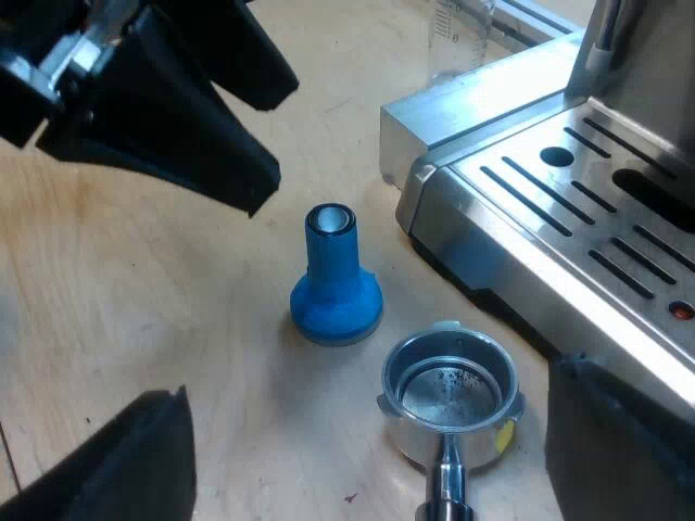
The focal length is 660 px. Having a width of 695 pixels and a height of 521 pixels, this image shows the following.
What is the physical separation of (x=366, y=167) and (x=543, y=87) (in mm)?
126

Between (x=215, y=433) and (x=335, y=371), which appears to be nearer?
(x=215, y=433)

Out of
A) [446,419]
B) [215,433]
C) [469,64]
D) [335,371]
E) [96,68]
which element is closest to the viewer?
[96,68]

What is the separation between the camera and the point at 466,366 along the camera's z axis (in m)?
0.316

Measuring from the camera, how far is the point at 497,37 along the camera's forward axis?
57.4 centimetres

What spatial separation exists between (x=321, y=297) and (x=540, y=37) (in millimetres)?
323

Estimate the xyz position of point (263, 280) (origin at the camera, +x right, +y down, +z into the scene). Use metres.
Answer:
(-0.055, 0.005, 0.389)

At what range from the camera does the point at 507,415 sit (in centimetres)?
27.6

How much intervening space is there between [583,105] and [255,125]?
0.766 ft

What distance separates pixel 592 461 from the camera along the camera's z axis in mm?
96

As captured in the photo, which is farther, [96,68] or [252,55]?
[252,55]

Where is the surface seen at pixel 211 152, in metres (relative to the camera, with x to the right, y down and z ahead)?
(-0.051, -0.042, 0.232)

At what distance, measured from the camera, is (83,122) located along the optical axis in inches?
8.39

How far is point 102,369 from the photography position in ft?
1.144

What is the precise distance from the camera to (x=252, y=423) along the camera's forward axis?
0.324 metres

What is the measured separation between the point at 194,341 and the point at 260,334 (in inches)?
1.38

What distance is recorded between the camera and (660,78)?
363 mm

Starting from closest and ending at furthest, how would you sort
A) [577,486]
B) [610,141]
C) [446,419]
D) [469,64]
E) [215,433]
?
[577,486]
[446,419]
[215,433]
[610,141]
[469,64]

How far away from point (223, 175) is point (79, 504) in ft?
0.584

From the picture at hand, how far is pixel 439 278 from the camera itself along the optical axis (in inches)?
15.22

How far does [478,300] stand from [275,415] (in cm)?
13.1

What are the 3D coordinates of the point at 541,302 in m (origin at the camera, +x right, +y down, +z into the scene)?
(0.088, 0.015, 0.318)
